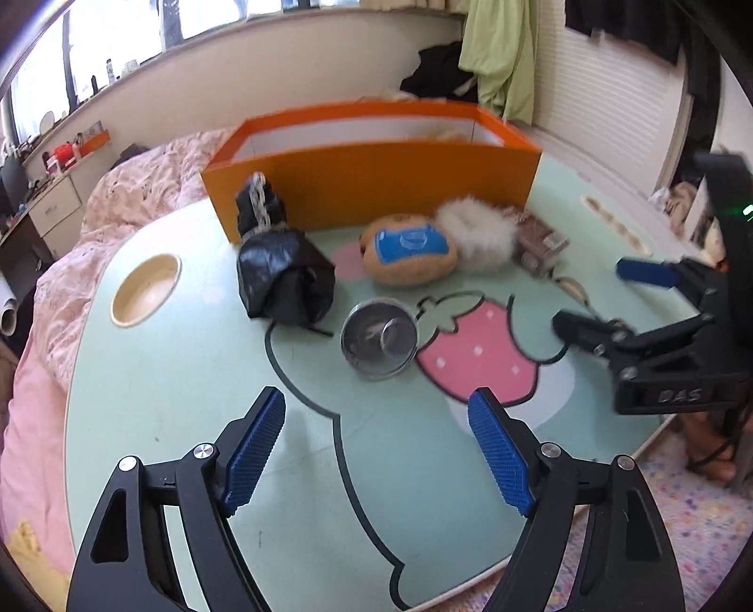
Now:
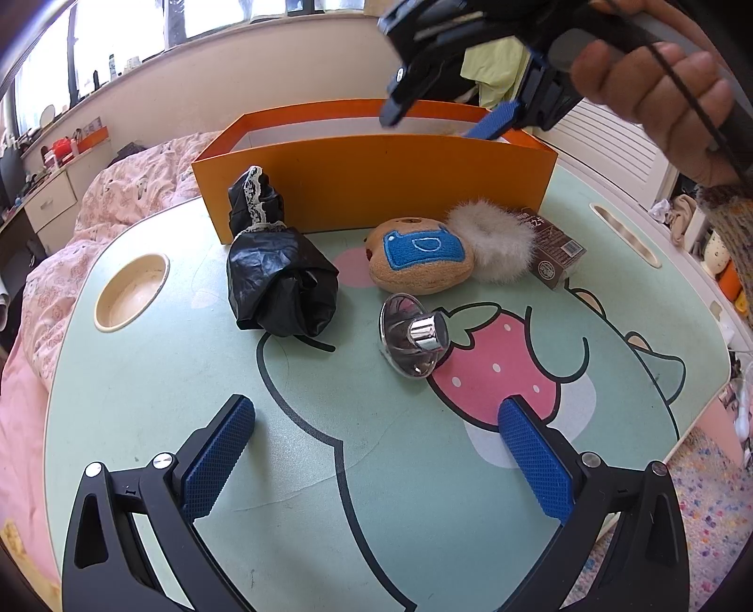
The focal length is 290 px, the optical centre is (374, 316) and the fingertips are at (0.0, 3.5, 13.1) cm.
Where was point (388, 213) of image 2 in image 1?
[382, 210]
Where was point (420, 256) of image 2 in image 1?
[407, 252]
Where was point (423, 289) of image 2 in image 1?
[411, 280]
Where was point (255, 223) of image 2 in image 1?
[261, 226]
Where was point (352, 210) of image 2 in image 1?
[348, 210]
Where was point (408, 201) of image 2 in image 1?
[401, 199]
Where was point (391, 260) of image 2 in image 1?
[381, 256]
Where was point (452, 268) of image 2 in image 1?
[437, 262]
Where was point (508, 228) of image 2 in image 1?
[491, 223]
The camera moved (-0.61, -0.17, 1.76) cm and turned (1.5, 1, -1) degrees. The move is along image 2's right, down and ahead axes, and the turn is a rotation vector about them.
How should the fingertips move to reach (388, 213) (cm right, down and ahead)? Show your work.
Match in image 1: (382, 210)
Lens distortion: small
Corrected for the turn = (382, 210) rotated by (-1.5, -1, 1) degrees = (379, 219)
Shift in x = 379 − 388 = -9 px, too small to triangulate
Depth ≈ 17.8 cm
Right of the camera ≈ 0.9 cm
Down from the camera ≈ -6.6 cm
From the fingertips = (right, down, depth) − fingertips = (0.9, -6.6, 17.8) − (0.0, 3.5, 13.1) = (0.9, -10.1, 4.7) cm
Would closing now pinch that exact spot? no
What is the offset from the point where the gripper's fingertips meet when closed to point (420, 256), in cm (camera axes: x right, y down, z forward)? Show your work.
Match in image 1: (407, 252)
Lens distortion: small
Corrected for the turn = (407, 252) rotated by (-1.5, -1, 1) degrees = (403, 261)
Shift in x = 403 − 420 = -17 px
Pixels from centre = 403 − 374 = 29 px
Depth = (focal length × move right − pixels from centre × move ahead) ÷ shift = (290 × (-0.61) − 29 × 1.76) ÷ (-17) = (-176.9 − 51.04) ÷ (-17) = -227.94 ÷ (-17) = 13.4 cm
Right of the camera = (x − centre x) × depth ÷ focal length = (420 − 374) × 13.4 ÷ 290 = 2.1 cm
Down from the camera = (y − centre y) × depth ÷ focal length = (256 − 316) × 13.4 ÷ 290 = -2.8 cm
From the fingertips = (right, down, depth) − fingertips = (2.1, -2.8, 13.4) − (0.0, 3.5, 13.1) = (2.1, -6.3, 0.3) cm
Would closing now pinch that exact spot? no
